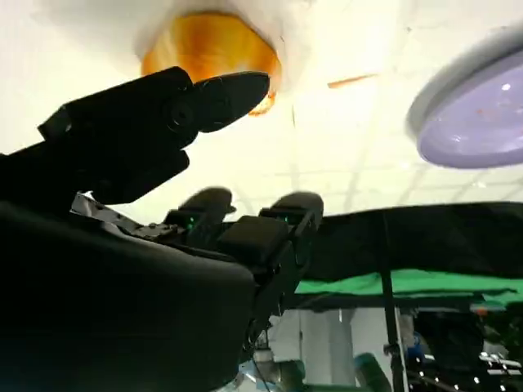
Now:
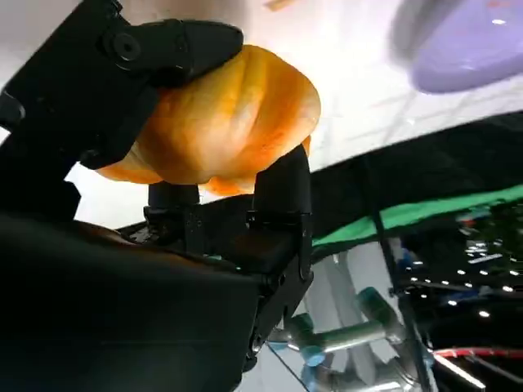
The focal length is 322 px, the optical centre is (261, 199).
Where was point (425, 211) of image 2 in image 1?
[434, 282]
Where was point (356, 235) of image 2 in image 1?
[363, 290]
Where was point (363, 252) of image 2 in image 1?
[368, 317]
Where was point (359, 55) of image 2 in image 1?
[383, 125]
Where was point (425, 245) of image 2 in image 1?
[437, 333]
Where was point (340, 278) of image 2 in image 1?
[341, 338]
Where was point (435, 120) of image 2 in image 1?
[446, 193]
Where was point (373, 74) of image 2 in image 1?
[393, 141]
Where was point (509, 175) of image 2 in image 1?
[521, 266]
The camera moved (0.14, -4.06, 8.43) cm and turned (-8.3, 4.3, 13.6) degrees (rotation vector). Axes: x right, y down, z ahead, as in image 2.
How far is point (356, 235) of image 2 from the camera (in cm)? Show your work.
In image 1: (363, 290)
Lens distortion: small
With the camera's turn undone = (363, 290) rotated by (8.3, -4.3, -13.6) degrees = (347, 218)
Shift in y = 218 - 235 = -17 px
Pixels from centre = 218 - 199 = 19 px
Depth = (focal length * move down - pixels from centre * move ahead) / shift = (322 * (-4.06) - 19 * 8.43) / (-17) = (-1307.32 - 160.17) / (-17) = -1467.49 / (-17) = 86.3 cm
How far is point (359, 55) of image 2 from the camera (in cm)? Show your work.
In image 1: (383, 125)
Lens distortion: small
With the camera's turn undone = (383, 125) rotated by (8.3, -4.3, -13.6) degrees = (335, 52)
Shift in x = 335 - 359 = -24 px
Pixels from centre = 335 - 261 = 74 px
Depth = (focal length * move right - pixels from centre * move ahead) / shift = (322 * 0.14 - 74 * 8.43) / (-24) = (45.08 - 623.82) / (-24) = -578.74 / (-24) = 24.1 cm
